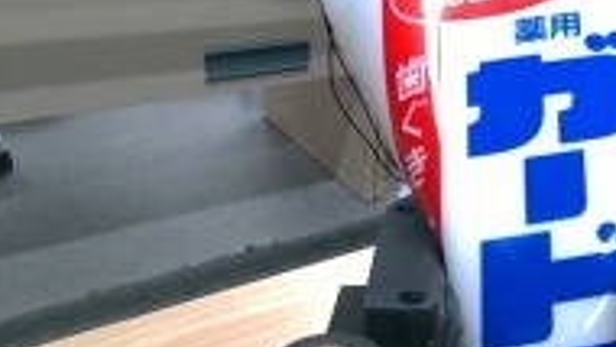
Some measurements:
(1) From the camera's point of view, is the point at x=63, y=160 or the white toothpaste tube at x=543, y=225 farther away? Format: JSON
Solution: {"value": "point at x=63, y=160"}
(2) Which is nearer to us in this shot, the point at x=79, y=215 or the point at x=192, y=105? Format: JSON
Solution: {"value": "point at x=79, y=215"}
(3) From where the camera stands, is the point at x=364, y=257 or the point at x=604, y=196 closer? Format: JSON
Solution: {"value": "point at x=604, y=196"}
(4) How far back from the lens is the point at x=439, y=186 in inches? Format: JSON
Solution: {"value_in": 3}
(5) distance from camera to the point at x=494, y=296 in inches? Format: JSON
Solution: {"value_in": 3}
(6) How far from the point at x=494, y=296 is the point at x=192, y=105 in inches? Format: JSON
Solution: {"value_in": 79}
